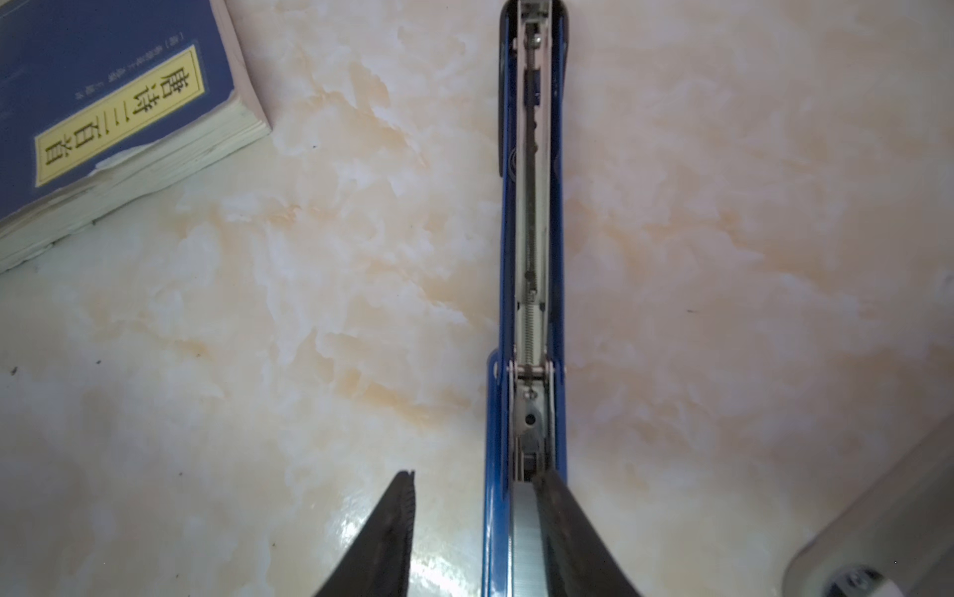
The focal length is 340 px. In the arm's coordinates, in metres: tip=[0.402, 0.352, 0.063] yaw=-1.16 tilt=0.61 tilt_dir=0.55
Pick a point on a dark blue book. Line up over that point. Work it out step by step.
Dark blue book: pixel (127, 96)
Where the gripper would land: (481, 441)
Offset right in the picture ≈ -0.166 m
Offset up in the picture ≈ 0.150 m
Picture right, in the arm's axes = (cos(yaw), sin(yaw)) = (cos(-1.16), sin(-1.16)) = (0.399, -0.917)
Picture up, in the arm's axes = (-sin(yaw), cos(yaw)) = (0.917, 0.399)
Move = offset right × picture right + offset up × picture up = -0.166 × (0.399, -0.917) + 0.150 × (0.917, 0.399) = (0.071, 0.212) m
New position = tip + move = (0.402, 0.352) + (0.071, 0.212) = (0.473, 0.564) m
Length of the move = √(0.071² + 0.212²) = 0.224 m
Already lined up (within 0.02 m)? 0.224 ≥ 0.02, so no
